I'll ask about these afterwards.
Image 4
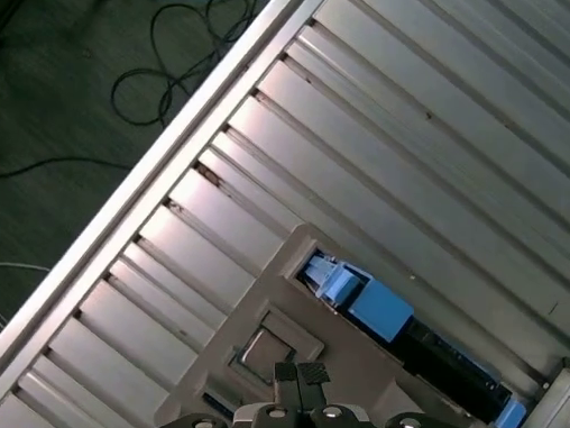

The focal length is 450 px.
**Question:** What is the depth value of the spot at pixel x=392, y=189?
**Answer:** 388 mm.

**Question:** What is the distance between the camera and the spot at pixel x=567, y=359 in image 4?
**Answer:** 384 mm.

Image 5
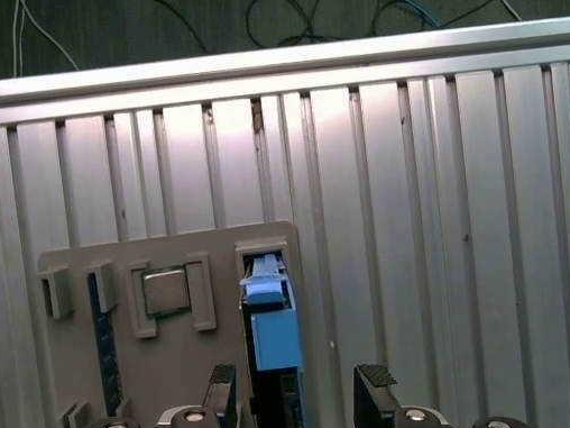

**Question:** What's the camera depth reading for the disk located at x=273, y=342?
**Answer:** 203 mm.

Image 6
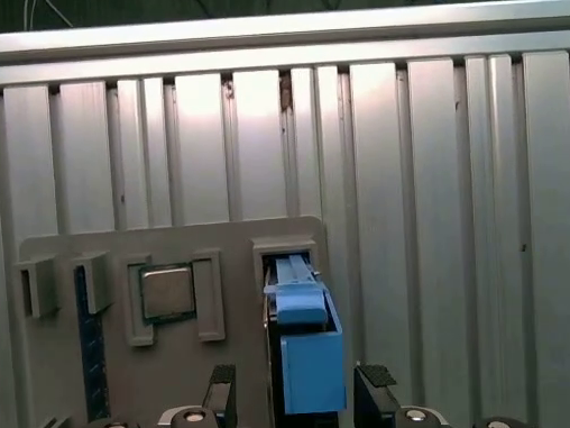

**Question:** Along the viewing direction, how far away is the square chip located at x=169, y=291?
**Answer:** 289 mm.

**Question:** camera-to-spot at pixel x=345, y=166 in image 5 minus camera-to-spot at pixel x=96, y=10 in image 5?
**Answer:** -796 mm.

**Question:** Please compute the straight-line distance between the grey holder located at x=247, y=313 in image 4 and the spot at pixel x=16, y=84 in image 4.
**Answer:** 1154 mm.

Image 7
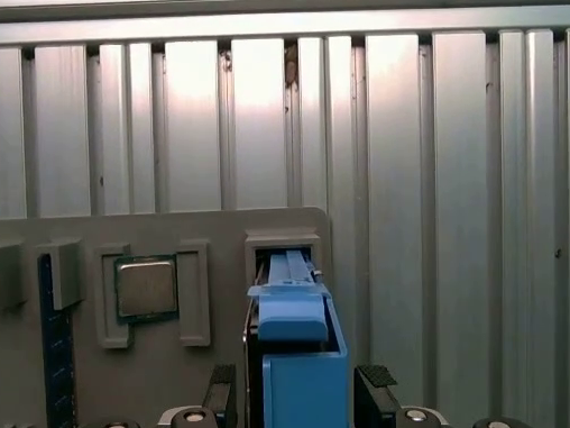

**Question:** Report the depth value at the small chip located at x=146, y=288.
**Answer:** 250 mm.

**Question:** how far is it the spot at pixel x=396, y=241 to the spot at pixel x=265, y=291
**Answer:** 165 mm.

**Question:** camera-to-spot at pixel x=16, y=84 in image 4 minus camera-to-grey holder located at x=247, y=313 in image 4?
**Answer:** 807 mm.

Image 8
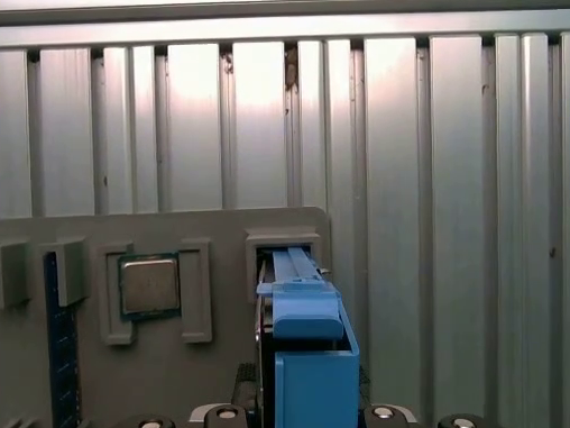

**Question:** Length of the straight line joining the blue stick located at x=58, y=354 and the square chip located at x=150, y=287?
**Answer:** 62 mm.

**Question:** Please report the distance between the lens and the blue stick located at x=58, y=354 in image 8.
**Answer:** 245 mm.

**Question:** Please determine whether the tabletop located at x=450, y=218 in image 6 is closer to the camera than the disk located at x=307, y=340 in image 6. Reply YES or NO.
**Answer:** NO.

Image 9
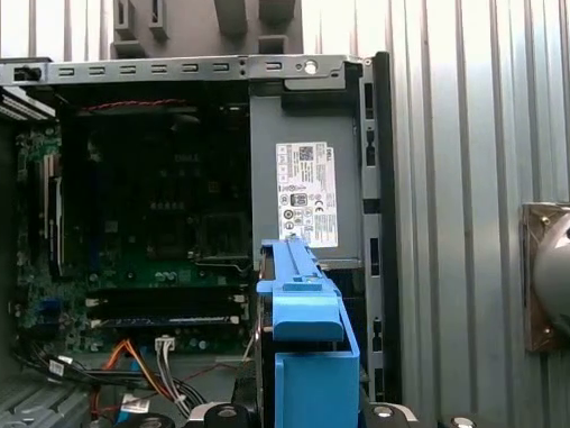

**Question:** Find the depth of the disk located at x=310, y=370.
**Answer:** 109 mm.

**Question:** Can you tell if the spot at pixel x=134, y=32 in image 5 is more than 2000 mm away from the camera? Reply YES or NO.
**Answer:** NO.

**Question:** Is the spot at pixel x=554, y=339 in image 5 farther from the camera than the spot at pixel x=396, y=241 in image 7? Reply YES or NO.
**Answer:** YES.

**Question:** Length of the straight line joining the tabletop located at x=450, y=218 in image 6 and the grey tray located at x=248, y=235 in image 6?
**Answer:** 140 mm.

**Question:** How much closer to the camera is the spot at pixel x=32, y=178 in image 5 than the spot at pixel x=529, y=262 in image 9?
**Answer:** 136 mm.

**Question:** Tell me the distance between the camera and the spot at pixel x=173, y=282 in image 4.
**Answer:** 372 mm.

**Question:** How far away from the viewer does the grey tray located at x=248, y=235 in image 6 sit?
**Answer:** 298 mm.

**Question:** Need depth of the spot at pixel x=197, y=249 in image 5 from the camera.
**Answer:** 352 mm.

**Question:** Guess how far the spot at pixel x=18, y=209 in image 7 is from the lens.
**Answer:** 265 mm.

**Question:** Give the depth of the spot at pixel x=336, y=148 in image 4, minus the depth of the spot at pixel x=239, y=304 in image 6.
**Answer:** 88 mm.

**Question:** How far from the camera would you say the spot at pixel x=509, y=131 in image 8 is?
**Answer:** 276 mm.

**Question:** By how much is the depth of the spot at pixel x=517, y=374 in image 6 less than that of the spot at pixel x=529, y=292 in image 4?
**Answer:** 77 mm.

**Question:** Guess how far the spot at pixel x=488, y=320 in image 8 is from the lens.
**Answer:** 279 mm.

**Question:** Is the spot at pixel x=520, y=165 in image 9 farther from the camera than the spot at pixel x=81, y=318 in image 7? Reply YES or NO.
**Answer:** YES.

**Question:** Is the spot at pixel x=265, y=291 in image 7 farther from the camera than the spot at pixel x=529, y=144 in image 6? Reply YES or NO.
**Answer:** NO.

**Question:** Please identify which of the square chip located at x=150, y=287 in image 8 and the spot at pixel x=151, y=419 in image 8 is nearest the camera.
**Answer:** The spot at pixel x=151, y=419 in image 8.

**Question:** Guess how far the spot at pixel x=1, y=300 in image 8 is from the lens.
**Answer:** 241 mm.

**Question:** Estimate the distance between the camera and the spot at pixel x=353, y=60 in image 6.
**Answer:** 306 mm.

